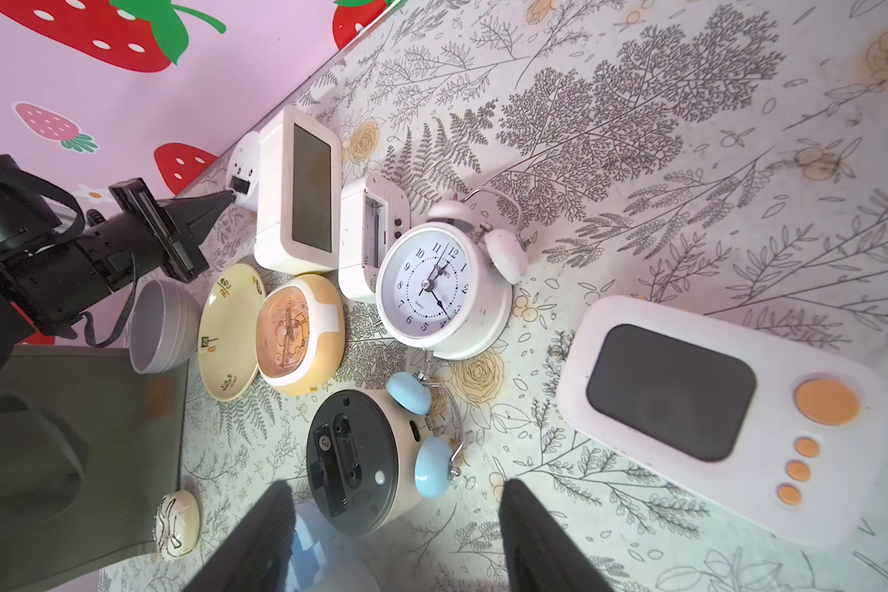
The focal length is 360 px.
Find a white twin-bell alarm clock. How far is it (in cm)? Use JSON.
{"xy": [454, 266], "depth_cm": 22.5}
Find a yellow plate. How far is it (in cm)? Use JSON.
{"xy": [229, 368], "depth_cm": 44.1}
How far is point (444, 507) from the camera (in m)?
0.249
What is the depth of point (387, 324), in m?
0.231
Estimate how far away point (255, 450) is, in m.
0.391
